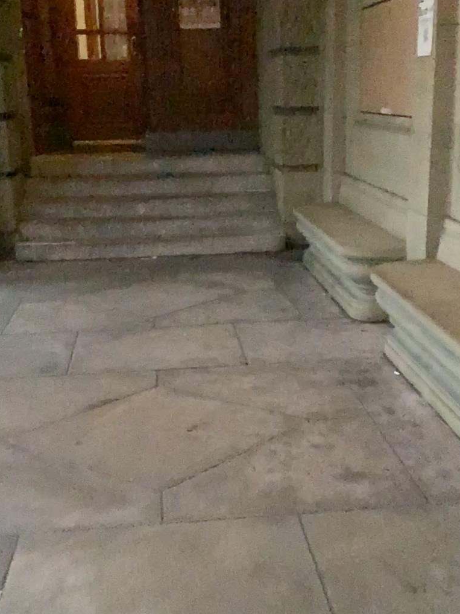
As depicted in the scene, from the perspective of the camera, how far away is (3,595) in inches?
114

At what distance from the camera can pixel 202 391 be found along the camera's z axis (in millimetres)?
4772

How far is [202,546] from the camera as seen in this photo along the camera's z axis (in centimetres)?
317

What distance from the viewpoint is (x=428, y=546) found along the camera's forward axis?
3.12 meters

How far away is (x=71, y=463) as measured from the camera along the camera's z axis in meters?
3.92

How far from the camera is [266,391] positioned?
15.6 ft

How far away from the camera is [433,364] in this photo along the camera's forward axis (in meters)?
4.39

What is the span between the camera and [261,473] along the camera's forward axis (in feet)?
12.4

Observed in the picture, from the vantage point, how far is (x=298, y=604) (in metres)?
2.78
